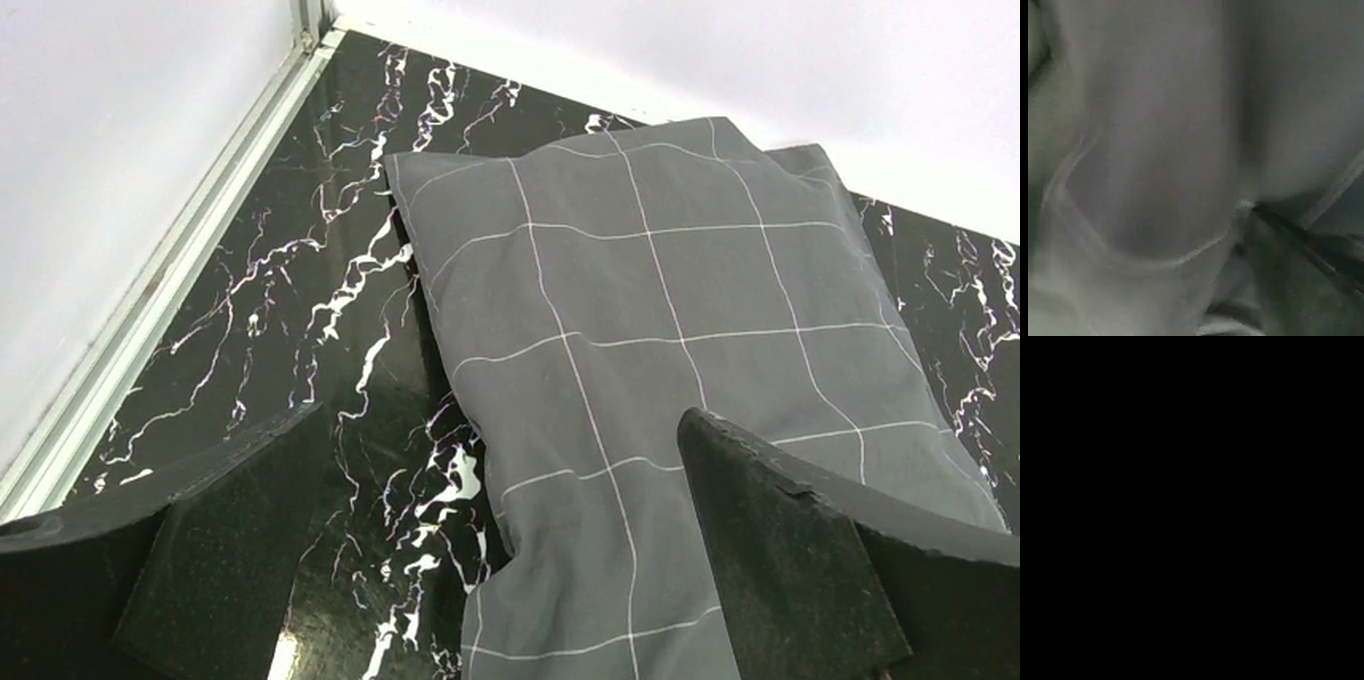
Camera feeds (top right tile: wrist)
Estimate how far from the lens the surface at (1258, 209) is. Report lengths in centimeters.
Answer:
Approximately 14.8 cm.
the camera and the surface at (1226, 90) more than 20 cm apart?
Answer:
No.
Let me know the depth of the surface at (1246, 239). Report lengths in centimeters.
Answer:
Around 15.2 cm.
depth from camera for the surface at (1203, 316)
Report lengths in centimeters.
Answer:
I'd estimate 16.0 cm.
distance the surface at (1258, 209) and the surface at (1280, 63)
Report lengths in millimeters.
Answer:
roughly 38 mm
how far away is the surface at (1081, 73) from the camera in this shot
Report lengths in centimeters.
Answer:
It's about 14.3 cm away.
